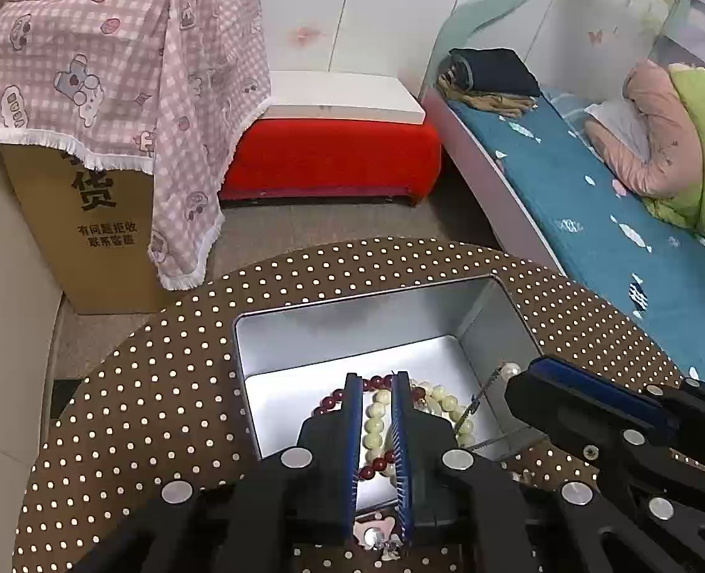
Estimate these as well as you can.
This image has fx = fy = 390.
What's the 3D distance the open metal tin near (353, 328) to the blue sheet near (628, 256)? I'd say 39.6 in.
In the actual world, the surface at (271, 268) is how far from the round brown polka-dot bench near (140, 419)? Just about 5.4 in.
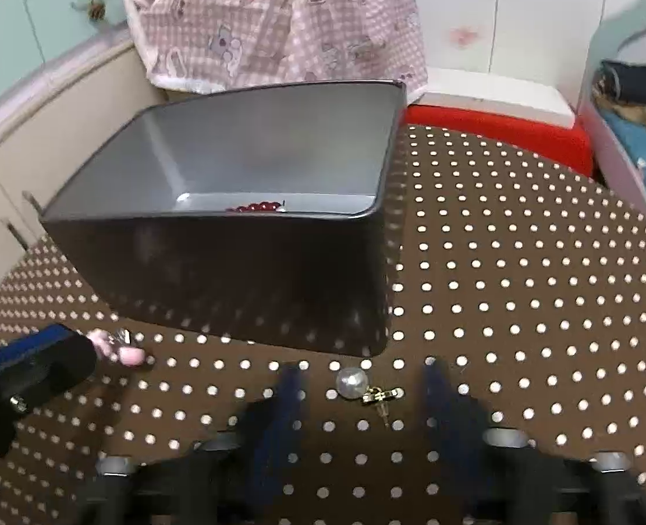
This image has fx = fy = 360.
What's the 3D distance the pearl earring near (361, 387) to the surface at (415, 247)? I'd say 3.0 in.
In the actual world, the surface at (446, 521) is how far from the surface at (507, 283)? Just about 4.1 in.
